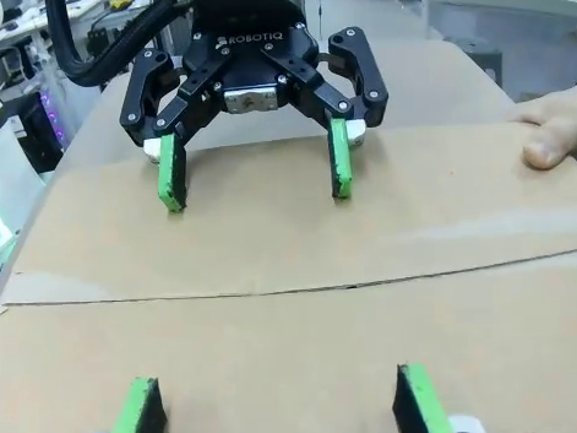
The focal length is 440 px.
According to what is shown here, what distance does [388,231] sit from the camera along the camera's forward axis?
0.195 metres

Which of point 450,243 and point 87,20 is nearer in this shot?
point 450,243

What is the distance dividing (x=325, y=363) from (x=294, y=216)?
0.079m

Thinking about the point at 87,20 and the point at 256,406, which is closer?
the point at 256,406

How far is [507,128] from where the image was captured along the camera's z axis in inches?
10.90

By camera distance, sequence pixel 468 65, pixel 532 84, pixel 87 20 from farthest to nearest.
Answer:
pixel 532 84 → pixel 87 20 → pixel 468 65

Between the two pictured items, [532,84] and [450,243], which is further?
[532,84]

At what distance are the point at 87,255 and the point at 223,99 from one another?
0.401 ft

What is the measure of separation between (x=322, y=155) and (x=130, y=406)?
0.191m

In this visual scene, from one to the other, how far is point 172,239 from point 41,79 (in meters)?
2.113

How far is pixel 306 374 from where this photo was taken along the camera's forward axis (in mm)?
148

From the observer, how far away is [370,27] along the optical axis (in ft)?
10.588

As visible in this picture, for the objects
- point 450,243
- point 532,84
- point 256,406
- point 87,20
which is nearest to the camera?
point 256,406

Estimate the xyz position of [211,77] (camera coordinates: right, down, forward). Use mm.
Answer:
(-44, -81, 247)

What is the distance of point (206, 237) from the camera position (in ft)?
0.660

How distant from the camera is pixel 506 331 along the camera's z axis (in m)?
0.153

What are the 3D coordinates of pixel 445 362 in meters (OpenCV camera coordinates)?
(0.057, 0.051, 0.146)

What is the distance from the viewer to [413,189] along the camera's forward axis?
22.6 cm

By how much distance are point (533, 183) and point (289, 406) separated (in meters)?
0.192

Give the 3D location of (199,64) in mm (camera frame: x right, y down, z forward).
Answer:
(-52, -92, 253)

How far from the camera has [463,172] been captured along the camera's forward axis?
0.240 m

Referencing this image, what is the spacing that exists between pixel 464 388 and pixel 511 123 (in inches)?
8.46

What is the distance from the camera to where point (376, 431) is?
130mm
